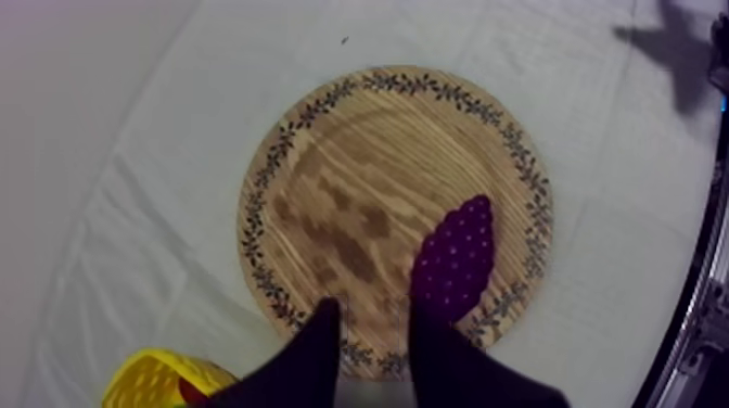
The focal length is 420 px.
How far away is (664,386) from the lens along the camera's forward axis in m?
0.307

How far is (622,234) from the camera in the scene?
36.0 centimetres

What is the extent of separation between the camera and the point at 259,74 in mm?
520

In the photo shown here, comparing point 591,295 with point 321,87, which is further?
point 321,87

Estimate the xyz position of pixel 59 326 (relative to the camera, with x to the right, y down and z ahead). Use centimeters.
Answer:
(-48.3, 18.8, 51.7)

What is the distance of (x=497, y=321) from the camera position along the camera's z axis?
0.375 meters

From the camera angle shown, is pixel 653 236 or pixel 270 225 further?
pixel 270 225

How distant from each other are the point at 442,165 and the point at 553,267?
153 millimetres

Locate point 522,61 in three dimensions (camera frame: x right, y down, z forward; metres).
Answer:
(0.175, -0.162, 0.421)

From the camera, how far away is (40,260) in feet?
1.523

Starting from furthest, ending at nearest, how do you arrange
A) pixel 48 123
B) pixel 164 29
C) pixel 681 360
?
1. pixel 164 29
2. pixel 48 123
3. pixel 681 360

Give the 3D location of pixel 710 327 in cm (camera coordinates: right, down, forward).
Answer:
(35.0, 12.1, 30.4)

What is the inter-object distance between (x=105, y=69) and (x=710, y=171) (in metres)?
0.756

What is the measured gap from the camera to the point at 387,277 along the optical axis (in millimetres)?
421

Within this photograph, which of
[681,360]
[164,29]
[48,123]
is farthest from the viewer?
[164,29]

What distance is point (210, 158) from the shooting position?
51.6 cm

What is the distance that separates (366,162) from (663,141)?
33.0 cm

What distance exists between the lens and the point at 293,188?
46.5 cm

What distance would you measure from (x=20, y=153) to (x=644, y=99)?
0.740 metres

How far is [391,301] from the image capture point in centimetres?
41.5

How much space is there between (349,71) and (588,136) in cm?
27.9

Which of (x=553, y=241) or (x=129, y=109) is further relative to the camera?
(x=129, y=109)

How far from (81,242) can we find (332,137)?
1.336 feet
